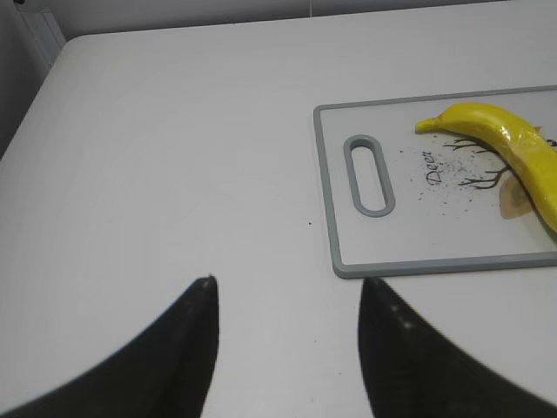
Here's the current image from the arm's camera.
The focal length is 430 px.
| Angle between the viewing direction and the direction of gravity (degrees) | 37 deg |
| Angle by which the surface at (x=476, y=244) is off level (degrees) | 1 deg |
